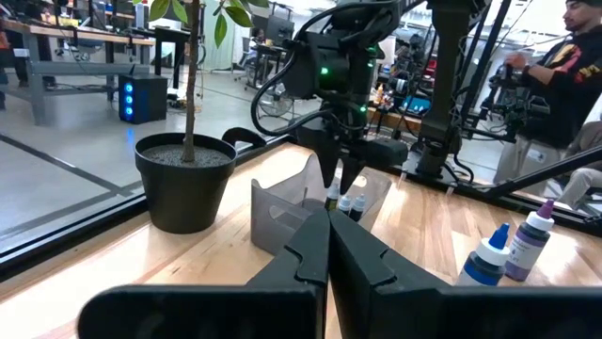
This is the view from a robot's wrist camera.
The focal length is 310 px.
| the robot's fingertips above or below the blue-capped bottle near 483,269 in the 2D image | Above |
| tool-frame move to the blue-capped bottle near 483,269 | Right: 17.1 cm; down: 14.0 cm; forward: 15.7 cm |
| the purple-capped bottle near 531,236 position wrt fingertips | Right: 29.6 cm; down: 16.4 cm; forward: 25.7 cm |
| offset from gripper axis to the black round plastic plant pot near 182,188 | Left: 14.7 cm; down: 7.8 cm |
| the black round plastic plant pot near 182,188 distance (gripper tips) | 27.4 cm |
